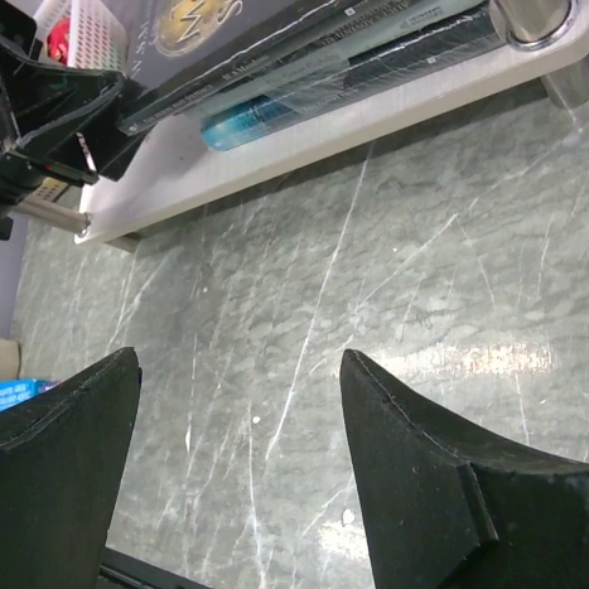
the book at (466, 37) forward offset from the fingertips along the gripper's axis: 7.0 inches
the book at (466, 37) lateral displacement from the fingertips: Right by 4.3 inches
